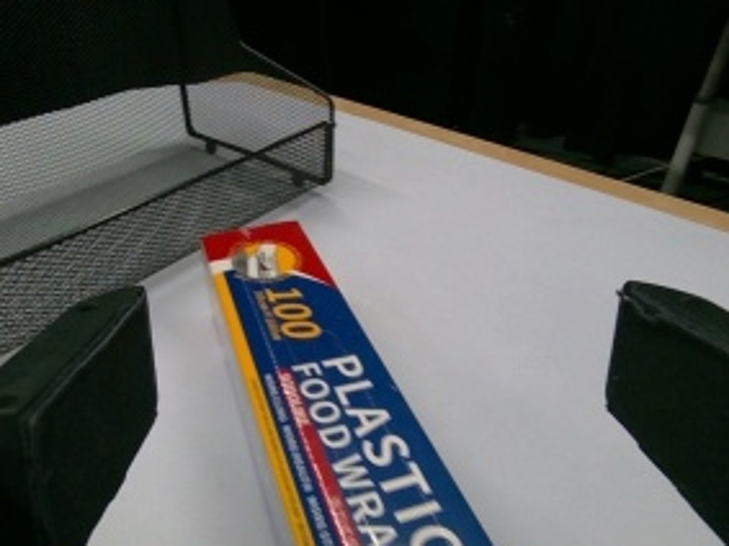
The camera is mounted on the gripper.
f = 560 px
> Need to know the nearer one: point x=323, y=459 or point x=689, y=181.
point x=323, y=459
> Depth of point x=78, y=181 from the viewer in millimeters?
448 mm
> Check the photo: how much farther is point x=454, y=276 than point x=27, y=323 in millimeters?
85 mm
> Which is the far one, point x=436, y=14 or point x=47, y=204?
point x=436, y=14
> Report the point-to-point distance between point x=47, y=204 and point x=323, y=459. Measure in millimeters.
348 mm
